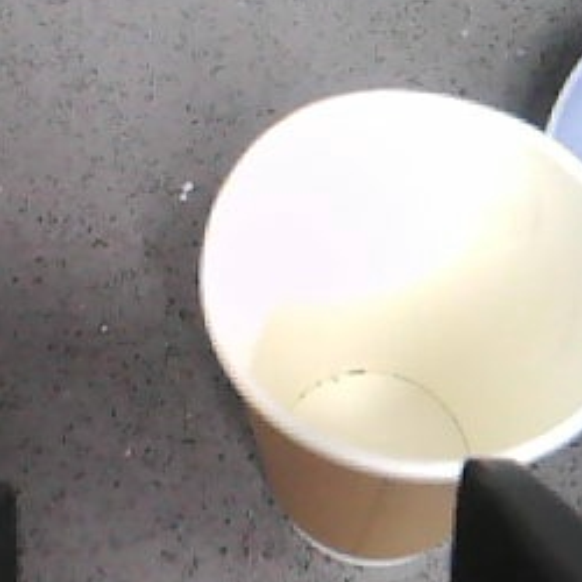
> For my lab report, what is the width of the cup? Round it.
I'd estimate 9 cm.
